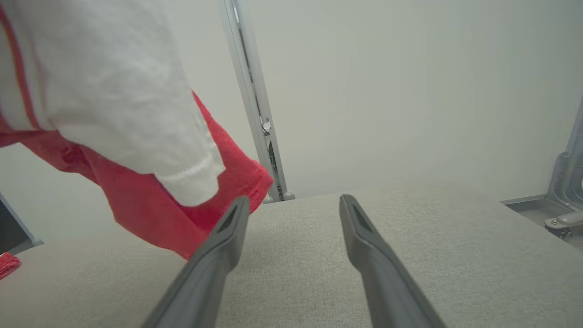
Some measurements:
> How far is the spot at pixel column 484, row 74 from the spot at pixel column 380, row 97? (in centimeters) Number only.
30.3
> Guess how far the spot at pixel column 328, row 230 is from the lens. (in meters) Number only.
0.344
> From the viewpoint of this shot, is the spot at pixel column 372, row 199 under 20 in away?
Yes.
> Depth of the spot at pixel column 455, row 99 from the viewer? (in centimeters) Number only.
65.1
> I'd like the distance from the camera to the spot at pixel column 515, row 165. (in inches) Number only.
28.7
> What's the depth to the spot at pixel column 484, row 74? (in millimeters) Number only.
620
